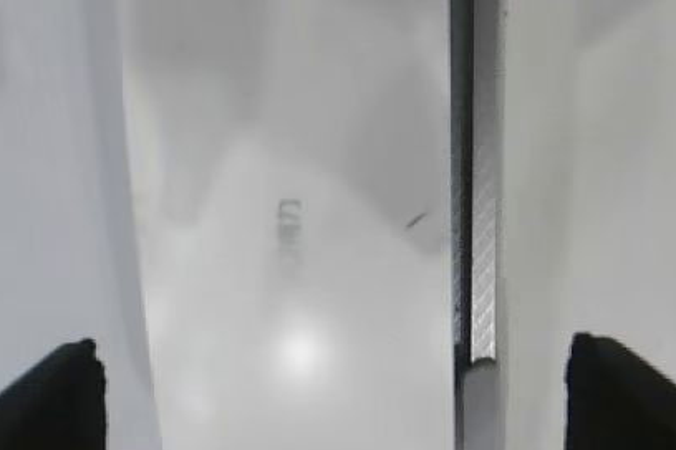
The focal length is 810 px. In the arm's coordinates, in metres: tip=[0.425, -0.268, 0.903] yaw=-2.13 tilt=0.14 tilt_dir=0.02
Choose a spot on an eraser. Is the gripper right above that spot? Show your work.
Eraser: at (285, 201)
Going straight down, the gripper lands at: (341, 293)
Offset right in the picture ≈ -0.011 m
Offset up in the picture ≈ 0.018 m
Picture right, in the arm's axes = (cos(yaw), sin(yaw)) = (cos(-2.13), sin(-2.13)) = (-0.531, -0.848)
Picture up, in the arm's axes = (-sin(yaw), cos(yaw)) = (0.848, -0.531)
Move = offset right × picture right + offset up × picture up = -0.011 × (-0.531, -0.848) + 0.018 × (0.848, -0.531) = (0.021, 0.000) m
New position = tip + move = (0.425, -0.268) + (0.021, 0.000) = (0.446, -0.268) m
Length of the move = √(0.021² + 0.000²) = 0.021 m
Lined up (within 0.02 m)? 0.021 ≥ 0.02, so no
